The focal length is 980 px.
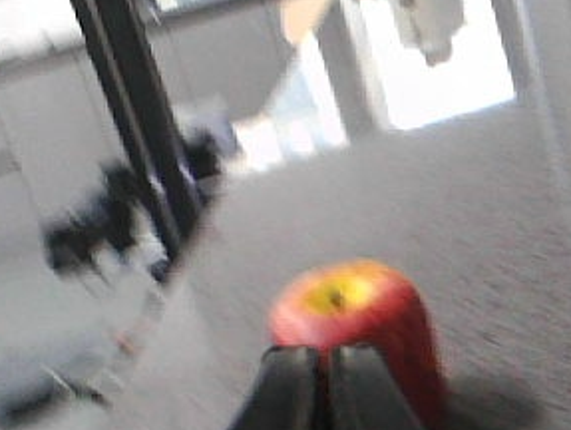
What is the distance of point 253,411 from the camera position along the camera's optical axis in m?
0.105

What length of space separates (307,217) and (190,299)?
0.415ft

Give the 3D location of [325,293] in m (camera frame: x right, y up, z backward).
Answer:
(0.016, -0.031, -0.385)

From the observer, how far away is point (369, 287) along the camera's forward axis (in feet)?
1.216

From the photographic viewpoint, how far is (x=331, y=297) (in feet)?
1.253

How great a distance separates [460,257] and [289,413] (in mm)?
457

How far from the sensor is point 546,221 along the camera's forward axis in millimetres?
559

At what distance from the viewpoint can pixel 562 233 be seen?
1.745 ft

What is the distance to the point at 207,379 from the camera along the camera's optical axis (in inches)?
19.81

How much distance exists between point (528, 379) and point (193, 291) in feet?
0.962

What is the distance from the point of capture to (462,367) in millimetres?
427

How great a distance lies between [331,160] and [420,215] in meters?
0.235

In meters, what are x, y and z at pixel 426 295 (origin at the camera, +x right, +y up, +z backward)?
(0.074, -0.042, -0.513)

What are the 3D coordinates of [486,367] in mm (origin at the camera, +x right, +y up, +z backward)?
(86, -65, -420)

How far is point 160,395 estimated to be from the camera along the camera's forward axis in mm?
504

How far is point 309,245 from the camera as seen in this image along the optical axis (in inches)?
25.88
